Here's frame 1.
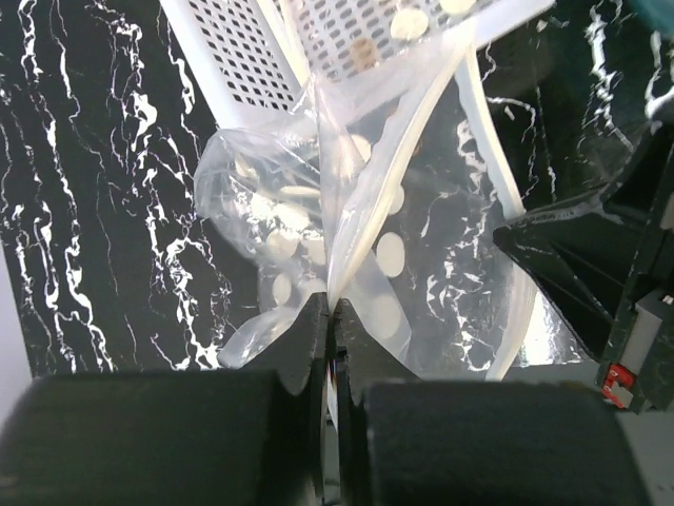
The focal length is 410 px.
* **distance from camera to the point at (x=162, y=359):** 43.1 centimetres
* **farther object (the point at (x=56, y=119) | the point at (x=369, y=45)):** the point at (x=56, y=119)
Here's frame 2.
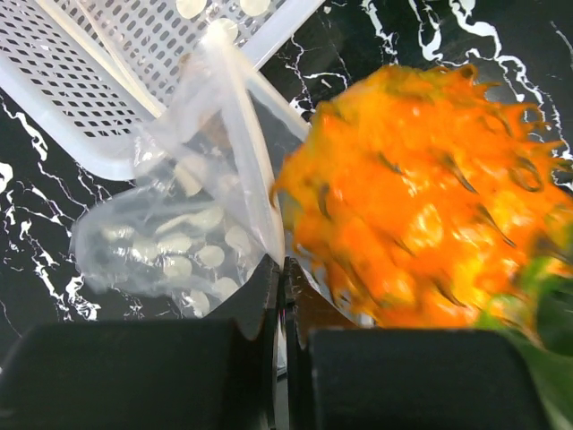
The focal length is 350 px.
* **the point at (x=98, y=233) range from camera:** 34.5 centimetres
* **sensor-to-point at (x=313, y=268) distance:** 13.2 centimetres
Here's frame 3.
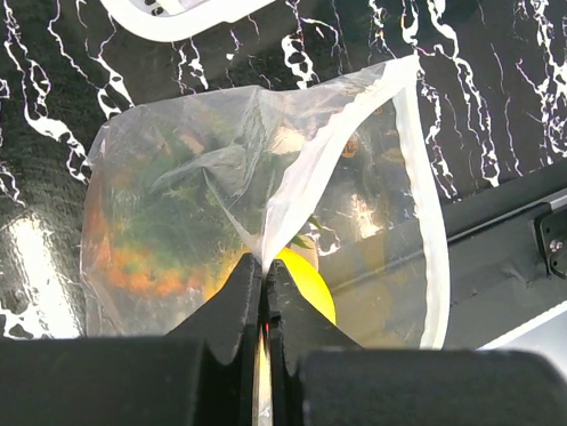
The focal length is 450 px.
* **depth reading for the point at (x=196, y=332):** 8.3 centimetres
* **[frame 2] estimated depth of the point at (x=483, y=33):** 31.0 centimetres
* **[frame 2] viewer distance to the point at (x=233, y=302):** 9.4 centimetres
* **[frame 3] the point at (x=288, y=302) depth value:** 10.3 centimetres
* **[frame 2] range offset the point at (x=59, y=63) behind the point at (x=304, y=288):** 17.6 centimetres
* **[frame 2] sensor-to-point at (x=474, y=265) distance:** 10.5 centimetres
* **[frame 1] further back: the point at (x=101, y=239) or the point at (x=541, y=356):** the point at (x=101, y=239)
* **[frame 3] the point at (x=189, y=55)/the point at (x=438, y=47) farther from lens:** the point at (x=438, y=47)
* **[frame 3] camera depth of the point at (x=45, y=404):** 3.1 centimetres
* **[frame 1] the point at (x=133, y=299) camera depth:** 43.5 centimetres
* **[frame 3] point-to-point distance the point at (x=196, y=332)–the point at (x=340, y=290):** 22.5 centimetres
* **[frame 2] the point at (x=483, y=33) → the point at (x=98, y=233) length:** 40.9 centimetres
